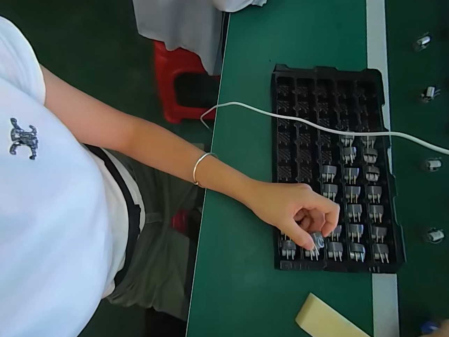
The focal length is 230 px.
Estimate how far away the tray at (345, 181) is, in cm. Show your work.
Opposite edges: (332, 67), (337, 272)
Physical size ≈ 36.2 cm
Size in pixels = √((337 - 332)² + (272 - 67)²) = 205 px
Depth = focal length · physical size / size in pixels = 230 · 36.2 / 205 = 40.6 cm
